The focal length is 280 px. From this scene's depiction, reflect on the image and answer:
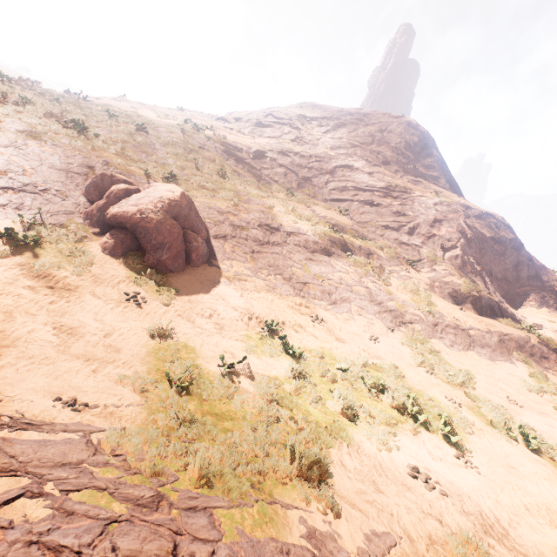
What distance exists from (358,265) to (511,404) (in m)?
9.04

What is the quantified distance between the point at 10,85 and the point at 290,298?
20657mm

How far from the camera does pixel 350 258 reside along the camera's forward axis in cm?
1669

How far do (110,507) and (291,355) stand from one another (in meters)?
6.59

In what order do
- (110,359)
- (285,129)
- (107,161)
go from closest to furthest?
(110,359), (107,161), (285,129)

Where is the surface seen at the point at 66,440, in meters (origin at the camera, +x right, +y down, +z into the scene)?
(-2.59, 1.98, 3.40)

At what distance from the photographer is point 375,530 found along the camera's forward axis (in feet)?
12.2

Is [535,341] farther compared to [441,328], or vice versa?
[535,341]

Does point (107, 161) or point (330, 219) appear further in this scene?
point (330, 219)

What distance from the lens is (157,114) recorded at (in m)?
26.2

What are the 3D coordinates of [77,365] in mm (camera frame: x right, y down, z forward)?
(-3984, 1737, 5531)

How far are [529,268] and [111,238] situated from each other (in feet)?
114

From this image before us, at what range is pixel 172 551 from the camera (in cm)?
223

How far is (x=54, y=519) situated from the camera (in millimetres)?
2162

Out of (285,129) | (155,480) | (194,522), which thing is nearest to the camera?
(194,522)

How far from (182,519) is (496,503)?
656 cm

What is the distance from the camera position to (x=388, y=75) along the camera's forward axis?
78500mm

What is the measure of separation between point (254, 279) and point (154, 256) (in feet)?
13.6

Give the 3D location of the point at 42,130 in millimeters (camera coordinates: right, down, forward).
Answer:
(-11156, -6965, 13148)

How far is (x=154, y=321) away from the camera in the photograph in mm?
8047

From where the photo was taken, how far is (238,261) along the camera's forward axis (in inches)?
497

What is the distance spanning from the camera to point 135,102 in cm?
2750

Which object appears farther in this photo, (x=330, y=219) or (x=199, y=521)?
(x=330, y=219)
